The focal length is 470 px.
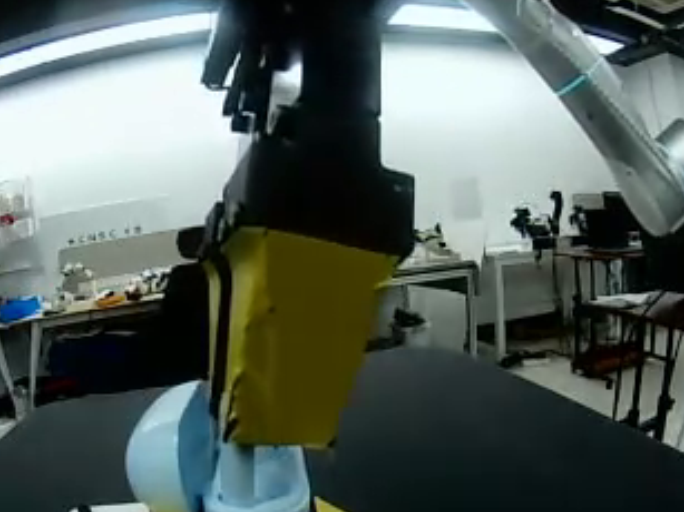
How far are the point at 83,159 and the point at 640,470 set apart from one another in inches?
131.50

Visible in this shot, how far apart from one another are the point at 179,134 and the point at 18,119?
4.067 feet

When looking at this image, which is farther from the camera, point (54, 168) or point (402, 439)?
point (54, 168)

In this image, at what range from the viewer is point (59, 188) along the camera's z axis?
279.2 cm

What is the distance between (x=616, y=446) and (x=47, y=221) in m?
3.32

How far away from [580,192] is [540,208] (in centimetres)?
52.3

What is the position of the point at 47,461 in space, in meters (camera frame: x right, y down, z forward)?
(-0.319, 0.220, 0.405)

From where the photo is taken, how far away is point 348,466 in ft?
1.27

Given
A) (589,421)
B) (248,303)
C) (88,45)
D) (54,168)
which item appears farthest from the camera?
(54,168)

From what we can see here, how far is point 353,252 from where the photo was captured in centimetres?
6.9

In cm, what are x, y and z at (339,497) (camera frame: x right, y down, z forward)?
(0.3, 18.7, 33.2)

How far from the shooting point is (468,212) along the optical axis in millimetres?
3046

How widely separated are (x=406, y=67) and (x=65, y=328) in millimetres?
2967

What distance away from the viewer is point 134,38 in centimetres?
261.9

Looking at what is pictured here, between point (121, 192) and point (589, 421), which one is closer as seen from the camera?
point (589, 421)

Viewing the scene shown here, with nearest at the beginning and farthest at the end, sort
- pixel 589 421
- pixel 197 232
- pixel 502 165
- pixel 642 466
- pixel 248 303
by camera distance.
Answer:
1. pixel 248 303
2. pixel 642 466
3. pixel 589 421
4. pixel 197 232
5. pixel 502 165

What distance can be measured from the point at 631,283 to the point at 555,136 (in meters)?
1.35

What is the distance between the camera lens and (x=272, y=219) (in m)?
0.06

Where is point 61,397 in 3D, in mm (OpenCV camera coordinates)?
(-1606, 786, 2268)

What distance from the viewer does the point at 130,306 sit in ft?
7.71

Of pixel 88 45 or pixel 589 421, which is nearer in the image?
pixel 589 421

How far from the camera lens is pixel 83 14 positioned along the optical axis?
248.5 centimetres

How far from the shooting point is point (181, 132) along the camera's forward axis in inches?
118.19
